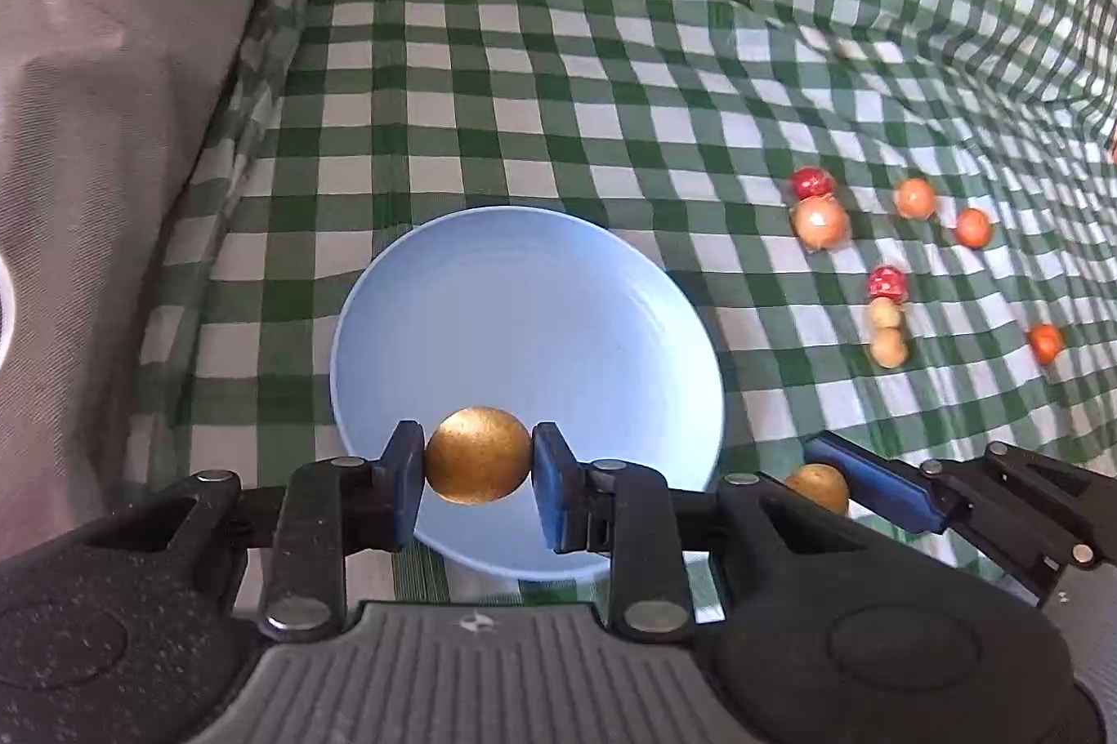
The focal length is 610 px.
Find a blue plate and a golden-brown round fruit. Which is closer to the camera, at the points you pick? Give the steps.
Blue plate: pixel (532, 314), depth ≈ 32.2 cm
Golden-brown round fruit: pixel (478, 453), depth ≈ 12.9 cm
Comparison: 12.9 < 32.2
Answer: golden-brown round fruit
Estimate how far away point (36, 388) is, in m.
0.155
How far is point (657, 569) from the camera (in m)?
0.069
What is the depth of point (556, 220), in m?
0.337
